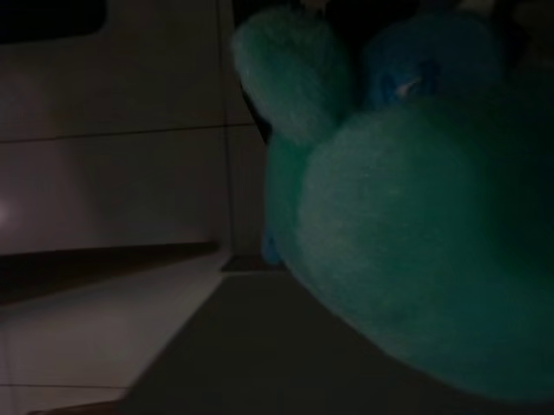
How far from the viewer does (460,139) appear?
6.0 centimetres

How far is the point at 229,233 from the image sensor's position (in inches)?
29.67

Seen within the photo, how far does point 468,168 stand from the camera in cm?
5.9

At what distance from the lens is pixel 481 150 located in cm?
5.7

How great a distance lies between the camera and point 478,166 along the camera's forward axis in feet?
0.19

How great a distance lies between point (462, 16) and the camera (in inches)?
2.35

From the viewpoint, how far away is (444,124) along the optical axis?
6.3 cm

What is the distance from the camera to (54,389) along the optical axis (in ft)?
2.78

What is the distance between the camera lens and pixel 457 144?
6.2 cm
